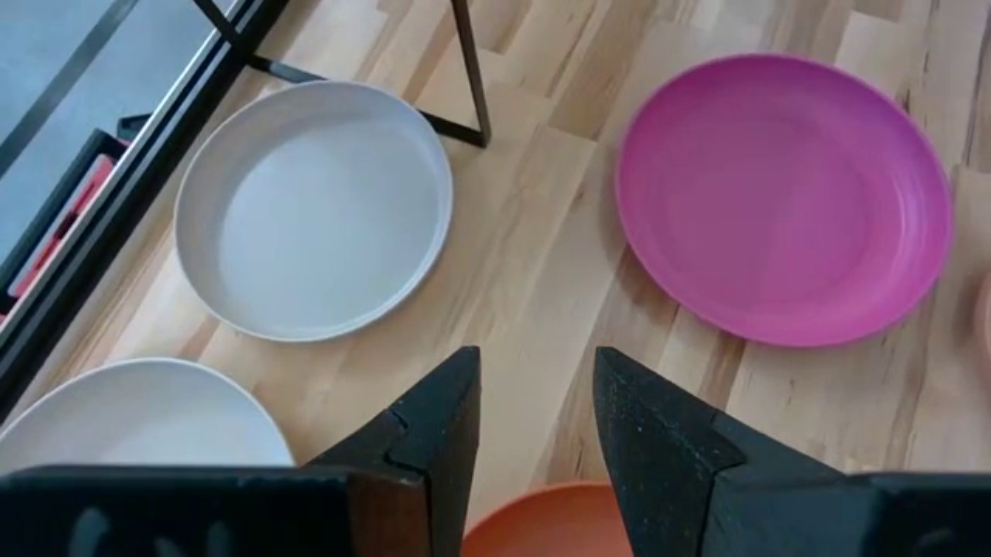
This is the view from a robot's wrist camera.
**Using clock directions with 12 straight ahead, is the off-white plate @ [315, 201] nearer 9 o'clock or 3 o'clock for someone in front of the camera facing it?
[1] 3 o'clock [2] 9 o'clock**
1

**If you kept only the pixel columns with index below width / 2, would the magenta plate @ [782, 187] still be visible?
[1] no [2] yes**
1

